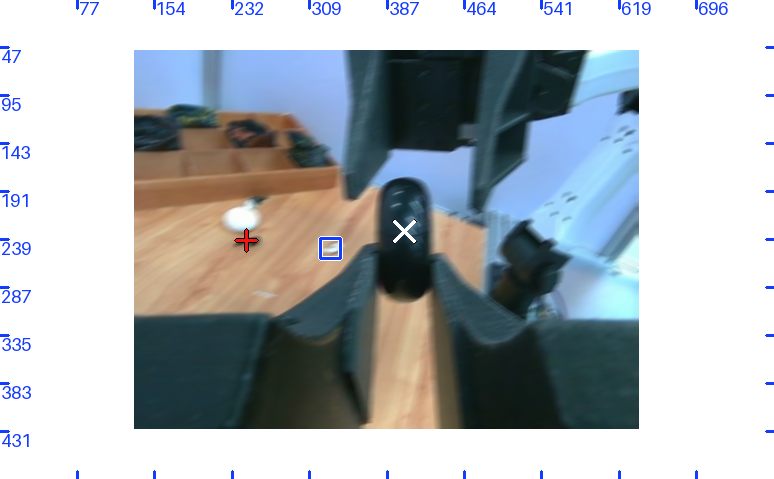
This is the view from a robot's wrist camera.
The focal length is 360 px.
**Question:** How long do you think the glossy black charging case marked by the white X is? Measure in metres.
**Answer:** 0.044 meters

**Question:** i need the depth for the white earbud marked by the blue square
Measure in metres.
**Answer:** 0.577 meters

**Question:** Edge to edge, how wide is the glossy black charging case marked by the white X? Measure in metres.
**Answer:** 0.019 meters

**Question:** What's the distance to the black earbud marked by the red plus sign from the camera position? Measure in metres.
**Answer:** 0.529 meters

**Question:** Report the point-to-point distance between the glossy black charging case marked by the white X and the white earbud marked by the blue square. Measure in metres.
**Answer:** 0.474 meters

